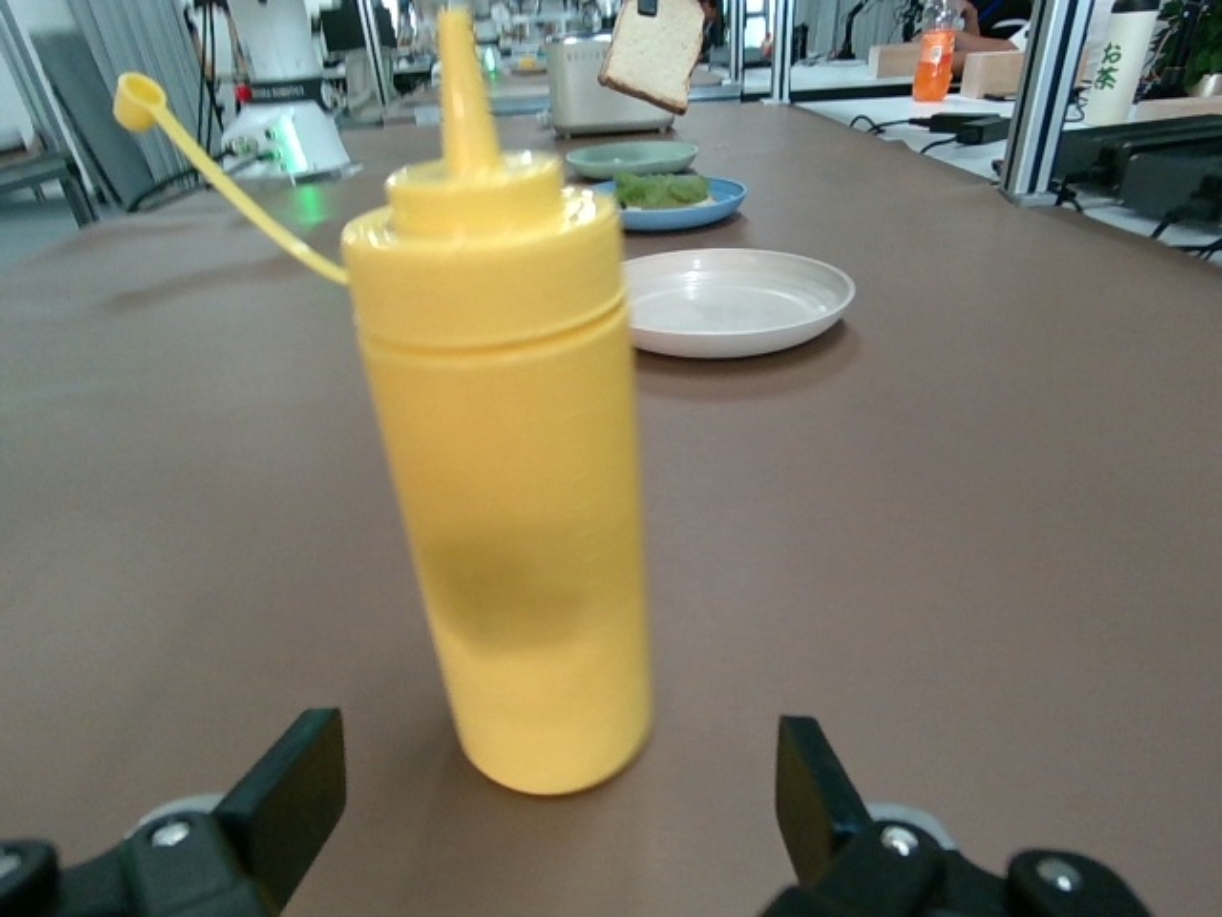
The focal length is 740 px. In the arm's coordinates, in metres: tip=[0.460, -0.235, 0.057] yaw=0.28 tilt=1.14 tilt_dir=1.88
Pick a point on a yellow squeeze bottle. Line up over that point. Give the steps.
Yellow squeeze bottle: at (485, 281)
Where the gripper would land: (592, 883)
Gap right in the picture ≈ -0.006 m
Gap up in the picture ≈ 0.027 m
Picture right, in the arm's axes = (cos(yaw), sin(yaw)) = (cos(0.28), sin(0.28)) = (0.961, 0.276)
Picture up, in the arm's axes = (-sin(yaw), cos(yaw)) = (-0.276, 0.961)
Move = gap right * picture right + gap up * picture up = -0.006 * (0.961, 0.276) + 0.027 * (-0.276, 0.961) = (-0.013, 0.024) m
New position = tip + move = (0.460, -0.235) + (-0.013, 0.024) = (0.447, -0.211) m
Distance to move = sqrt((-0.013)^2 + 0.024^2) = 0.027 m
Already lined up (within 0.02 m)? 0.027 >= 0.02, so no
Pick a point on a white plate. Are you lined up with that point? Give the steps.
White plate: at (707, 304)
Where the gripper would land: (592, 883)
Gap right in the picture ≈ 0.082 m
Gap up in the picture ≈ 0.431 m
Picture right, in the arm's axes = (cos(yaw), sin(yaw)) = (cos(0.28), sin(0.28)) = (0.961, 0.276)
Picture up, in the arm's axes = (-sin(yaw), cos(yaw)) = (-0.276, 0.961)
Move = gap right * picture right + gap up * picture up = 0.082 * (0.961, 0.276) + 0.431 * (-0.276, 0.961) = (-0.040, 0.437) m
New position = tip + move = (0.460, -0.235) + (-0.040, 0.437) = (0.420, 0.202) m
Distance to move = sqrt((-0.040)^2 + 0.437^2) = 0.439 m
Lined up (within 0.02 m)? 0.439 >= 0.02, so no
